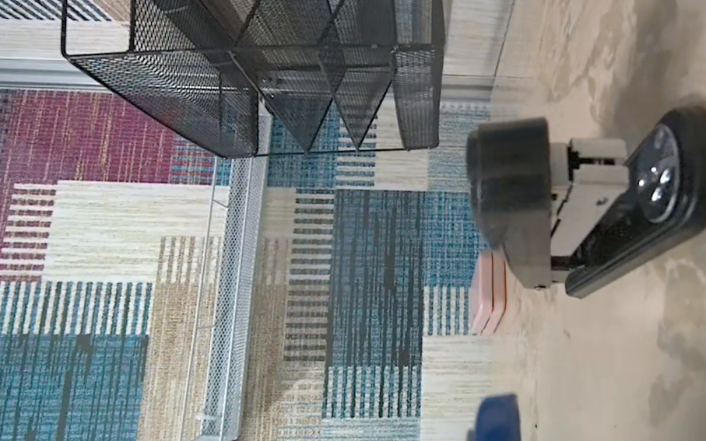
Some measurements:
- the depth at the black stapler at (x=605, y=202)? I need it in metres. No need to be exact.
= 0.16
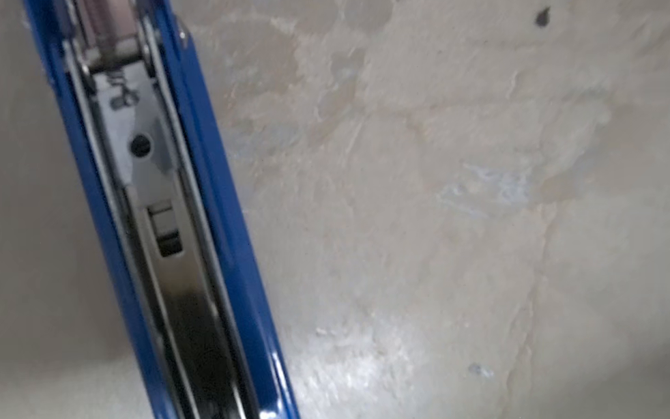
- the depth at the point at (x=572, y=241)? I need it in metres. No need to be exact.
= 0.14
